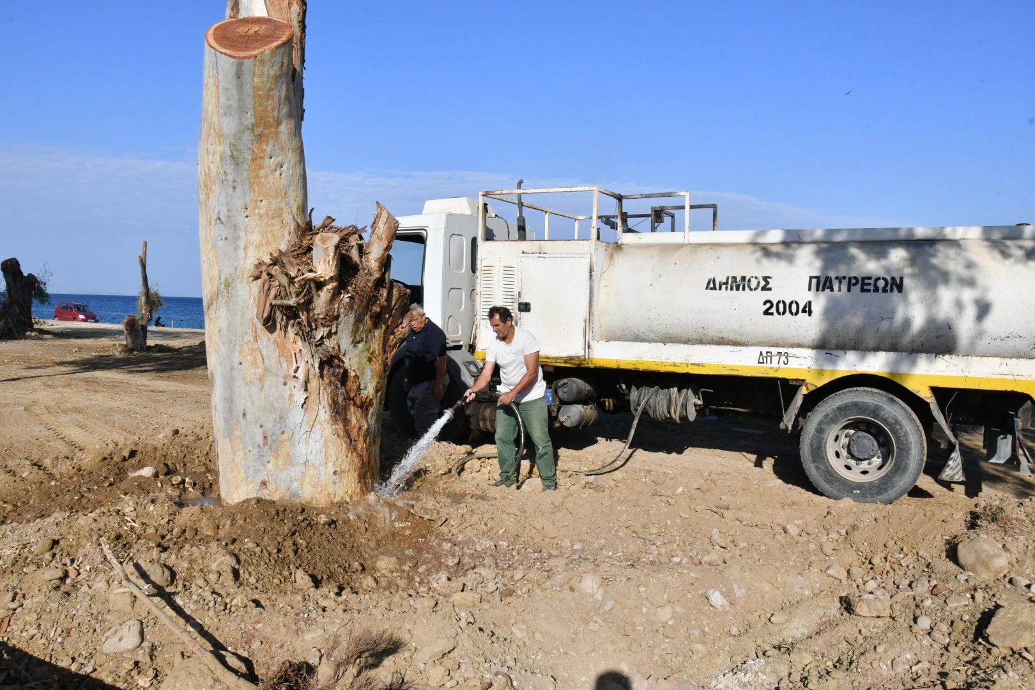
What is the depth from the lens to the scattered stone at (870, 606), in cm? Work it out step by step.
Opposite edges: (843, 602), (890, 604)
Physical size parallel to the image plane ≈ 28.5 cm
Size in the image = √((890 - 843)² + (604 - 602)²) = 47 px
Focal length ≈ 780 px
Depth = focal length · physical size / size in the image = 780 · 28.5 / 47 = 473.0 cm
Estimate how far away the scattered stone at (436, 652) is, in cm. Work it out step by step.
Opposite edges: (419, 661), (453, 639)
Physical size parallel to the image plane ≈ 22.1 cm
Size in the image = √((453 - 419)² + (661 - 639)²) = 40 px
Depth = focal length · physical size / size in the image = 780 · 22.1 / 40 = 430.9 cm
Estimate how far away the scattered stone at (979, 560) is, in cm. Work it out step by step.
Opposite edges: (957, 557), (1007, 557)
Physical size parallel to the image plane ≈ 32.4 cm
Size in the image = 1007 - 957 = 50 px
Depth = focal length · physical size / size in the image = 780 · 32.4 / 50 = 505.4 cm
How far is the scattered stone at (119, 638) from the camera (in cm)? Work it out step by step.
Opposite edges: (102, 649), (142, 629)
Physical size parallel to the image plane ≈ 23.0 cm
Size in the image = √((142 - 102)² + (649 - 629)²) = 45 px
Depth = focal length · physical size / size in the image = 780 · 23.0 / 45 = 398.7 cm
